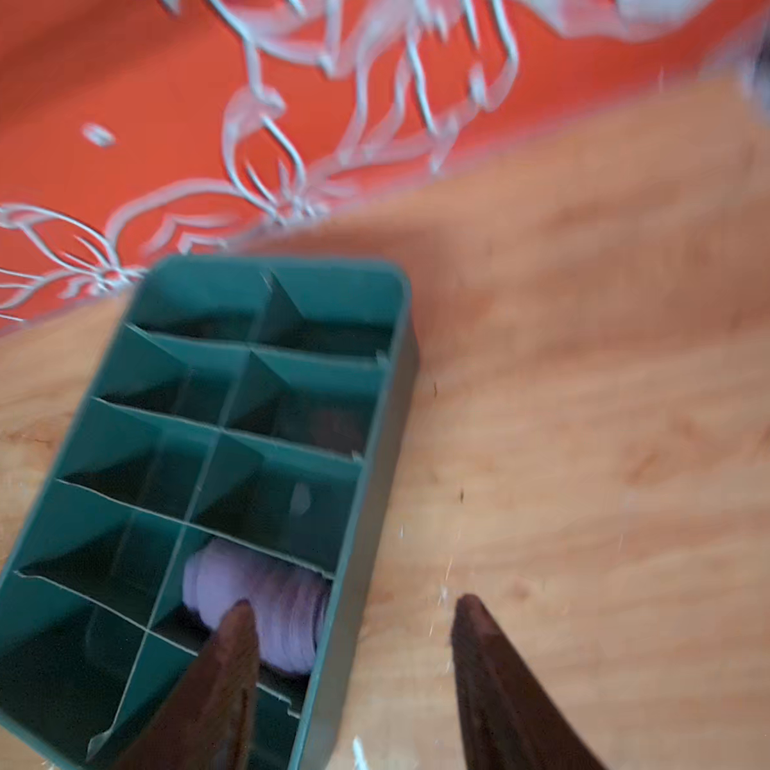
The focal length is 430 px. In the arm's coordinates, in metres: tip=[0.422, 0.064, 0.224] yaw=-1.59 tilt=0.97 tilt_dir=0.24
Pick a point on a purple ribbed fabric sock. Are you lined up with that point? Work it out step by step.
Purple ribbed fabric sock: at (228, 573)
Going straight down, the gripper lands at: (468, 606)
Gap right in the picture ≈ -0.133 m
Gap up in the picture ≈ 0.018 m
Picture right, in the arm's axes = (cos(yaw), sin(yaw)) = (cos(-1.59), sin(-1.59)) = (-0.019, -1.000)
Picture up, in the arm's axes = (-sin(yaw), cos(yaw)) = (1.000, -0.019)
Move = gap right · picture right + gap up · picture up = -0.133 · (-0.019, -1.000) + 0.018 · (1.000, -0.019) = (0.021, 0.133) m
Target = tip + move = (0.422, 0.064) + (0.021, 0.133) = (0.443, 0.197) m
Distance to move = √(0.021² + 0.133²) = 0.135 m
Lined up (within 0.02 m)? 0.135 ≥ 0.02, so no
